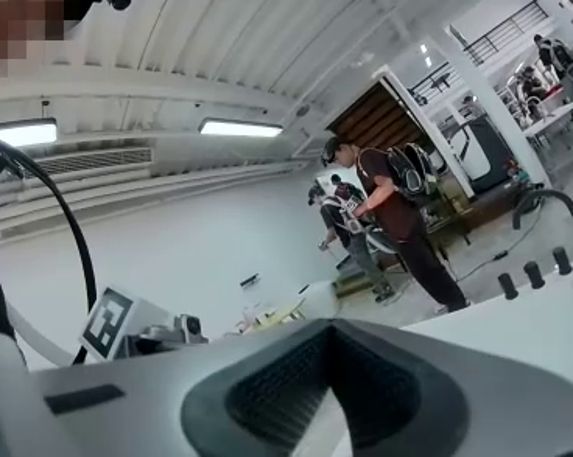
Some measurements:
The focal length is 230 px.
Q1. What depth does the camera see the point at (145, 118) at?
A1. Approx. 190.0 centimetres

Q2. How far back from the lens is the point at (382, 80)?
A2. Approx. 287.1 centimetres

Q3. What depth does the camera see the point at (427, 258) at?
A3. Approx. 133.1 centimetres

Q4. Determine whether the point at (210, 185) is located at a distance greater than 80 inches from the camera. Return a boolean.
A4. True

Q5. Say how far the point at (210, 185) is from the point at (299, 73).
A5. Approx. 182.7 centimetres

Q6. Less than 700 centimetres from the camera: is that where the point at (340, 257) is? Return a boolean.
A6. True

